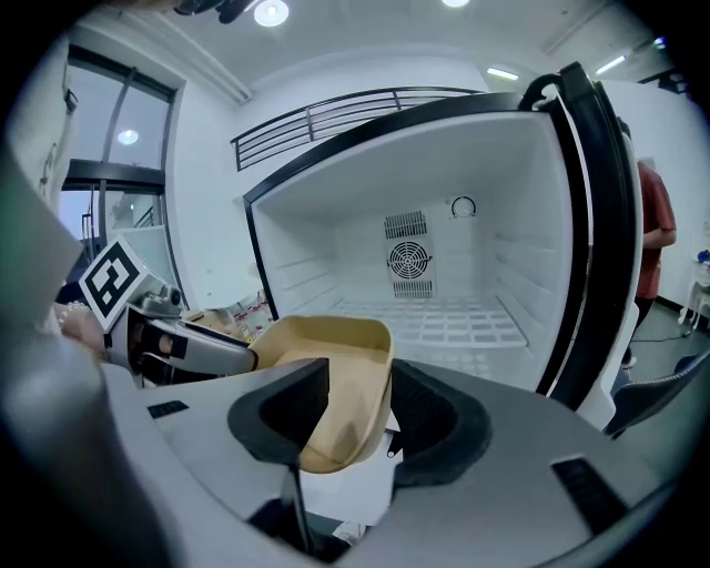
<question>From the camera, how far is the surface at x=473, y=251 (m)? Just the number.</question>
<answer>0.287</answer>
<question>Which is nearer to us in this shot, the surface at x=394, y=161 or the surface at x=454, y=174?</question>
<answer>surface at x=394, y=161</answer>
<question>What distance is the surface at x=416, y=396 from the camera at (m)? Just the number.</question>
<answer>0.069</answer>
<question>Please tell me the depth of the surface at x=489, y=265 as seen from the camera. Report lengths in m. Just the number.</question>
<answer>0.272</answer>
